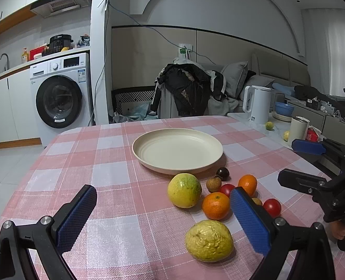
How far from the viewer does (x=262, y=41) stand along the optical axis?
1864mm

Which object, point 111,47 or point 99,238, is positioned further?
point 111,47

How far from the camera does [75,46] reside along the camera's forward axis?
1.32m

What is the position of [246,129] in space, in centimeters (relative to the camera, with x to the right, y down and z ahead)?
(25.9, -3.6, 51.5)

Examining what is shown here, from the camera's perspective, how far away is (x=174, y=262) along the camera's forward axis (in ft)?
0.46

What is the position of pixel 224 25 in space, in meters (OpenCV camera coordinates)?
(0.722, -1.533, 1.664)

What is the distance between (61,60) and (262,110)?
1509mm

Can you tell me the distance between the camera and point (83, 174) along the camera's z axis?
276mm

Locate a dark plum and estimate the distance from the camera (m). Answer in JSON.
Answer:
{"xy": [222, 172], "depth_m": 0.270}

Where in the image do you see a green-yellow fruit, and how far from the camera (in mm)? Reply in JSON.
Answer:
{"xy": [184, 190], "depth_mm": 202}

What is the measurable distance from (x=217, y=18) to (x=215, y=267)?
7.708ft

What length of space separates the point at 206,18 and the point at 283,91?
4.506 ft

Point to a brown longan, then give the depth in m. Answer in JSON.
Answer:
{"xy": [213, 184], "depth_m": 0.240}

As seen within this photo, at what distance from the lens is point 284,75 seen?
79.44 inches

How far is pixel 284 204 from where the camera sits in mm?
206

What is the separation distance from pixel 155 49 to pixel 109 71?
584 millimetres

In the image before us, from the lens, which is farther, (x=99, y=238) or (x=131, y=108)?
(x=131, y=108)

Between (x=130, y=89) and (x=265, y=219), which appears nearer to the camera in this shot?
(x=265, y=219)

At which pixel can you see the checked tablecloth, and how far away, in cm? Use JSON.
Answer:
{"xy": [105, 159], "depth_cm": 33.1}

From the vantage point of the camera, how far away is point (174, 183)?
0.21m

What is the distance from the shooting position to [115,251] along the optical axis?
0.14 metres
